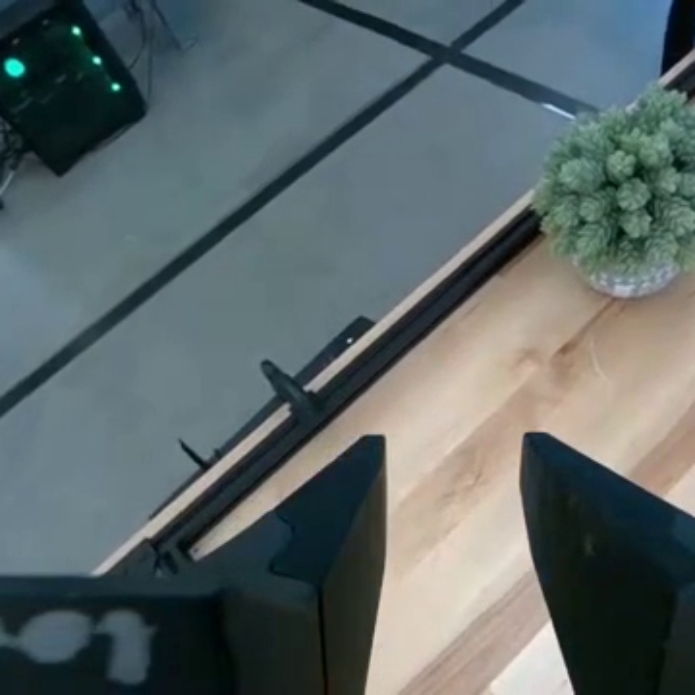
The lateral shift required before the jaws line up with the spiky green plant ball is 14.2 cm to the right.
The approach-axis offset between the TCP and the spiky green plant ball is 32.2 cm.
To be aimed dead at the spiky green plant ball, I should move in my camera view up.
